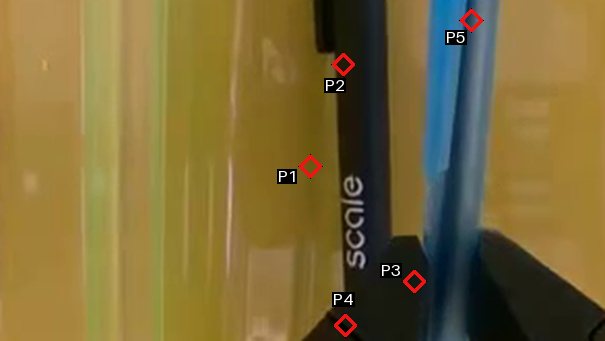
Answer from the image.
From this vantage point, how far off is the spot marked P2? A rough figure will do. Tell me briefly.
It's roughly 11 centimetres from the lens.
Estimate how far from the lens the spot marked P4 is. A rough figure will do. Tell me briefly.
Somewhere near 7 centimetres.
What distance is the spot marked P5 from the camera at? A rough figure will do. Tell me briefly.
Roughly 9 centimetres from the viewpoint.
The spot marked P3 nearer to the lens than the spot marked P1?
yes
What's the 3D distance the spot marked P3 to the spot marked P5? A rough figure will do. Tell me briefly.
Around 4 centimetres, point to point.
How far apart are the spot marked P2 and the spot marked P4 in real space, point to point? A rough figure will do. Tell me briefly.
Around 5 centimetres, point to point.
